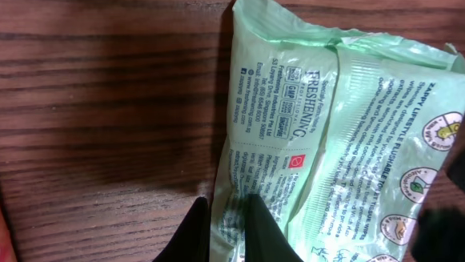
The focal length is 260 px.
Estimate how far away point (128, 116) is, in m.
0.09
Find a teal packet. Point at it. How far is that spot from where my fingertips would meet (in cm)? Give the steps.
Where the fingertips would meet: at (220, 210), depth ≈ 9.5 cm
Teal packet: at (338, 154), depth ≈ 8.5 cm
Ahead = object depth − fingertip depth = 8.5 − 9.5 = -1.0 cm
Right of the fingertips ≈ 3.9 cm
Down from the fingertips ≈ -2.2 cm
Distance = √(ahead² + right² + down²) = √((-1.0)² + 3.9² + (-2.2)²) = 4.6 cm
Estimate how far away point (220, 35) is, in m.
0.09
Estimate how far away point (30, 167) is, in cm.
8.7
